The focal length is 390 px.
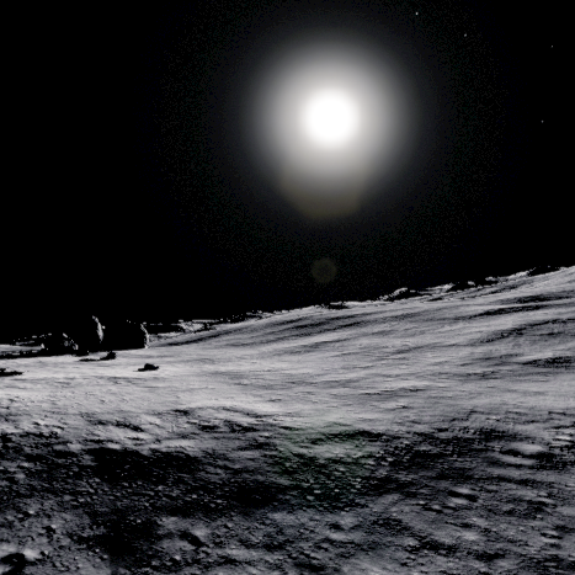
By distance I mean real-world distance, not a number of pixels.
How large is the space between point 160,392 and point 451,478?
840 inches

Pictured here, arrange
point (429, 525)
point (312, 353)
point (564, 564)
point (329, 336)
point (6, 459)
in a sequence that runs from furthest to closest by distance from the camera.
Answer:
point (329, 336), point (312, 353), point (6, 459), point (429, 525), point (564, 564)

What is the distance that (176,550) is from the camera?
1111cm

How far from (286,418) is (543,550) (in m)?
14.2

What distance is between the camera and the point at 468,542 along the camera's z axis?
31.9ft

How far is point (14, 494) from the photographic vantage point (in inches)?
568

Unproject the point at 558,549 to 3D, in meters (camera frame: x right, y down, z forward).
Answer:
(6.84, 6.67, 8.88)

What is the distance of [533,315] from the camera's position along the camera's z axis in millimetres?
50876

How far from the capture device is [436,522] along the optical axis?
35.3 ft

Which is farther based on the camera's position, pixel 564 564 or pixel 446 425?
pixel 446 425

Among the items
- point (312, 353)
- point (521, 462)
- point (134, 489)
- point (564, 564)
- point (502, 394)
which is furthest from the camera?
point (312, 353)

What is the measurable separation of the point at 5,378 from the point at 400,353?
36.1 m

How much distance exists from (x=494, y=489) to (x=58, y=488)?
607 inches

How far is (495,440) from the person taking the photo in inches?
605

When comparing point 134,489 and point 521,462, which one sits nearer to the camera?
point 521,462

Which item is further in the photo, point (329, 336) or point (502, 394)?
point (329, 336)

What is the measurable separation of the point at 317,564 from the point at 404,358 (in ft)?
93.2

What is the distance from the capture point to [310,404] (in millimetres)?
23816

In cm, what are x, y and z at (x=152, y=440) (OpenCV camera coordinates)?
(-632, 742, 1892)

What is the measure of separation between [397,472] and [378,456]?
1.55 m

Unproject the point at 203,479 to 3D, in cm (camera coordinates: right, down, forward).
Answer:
(-315, 751, 1503)

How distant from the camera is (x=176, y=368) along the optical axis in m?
45.8

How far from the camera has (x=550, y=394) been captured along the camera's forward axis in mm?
19729
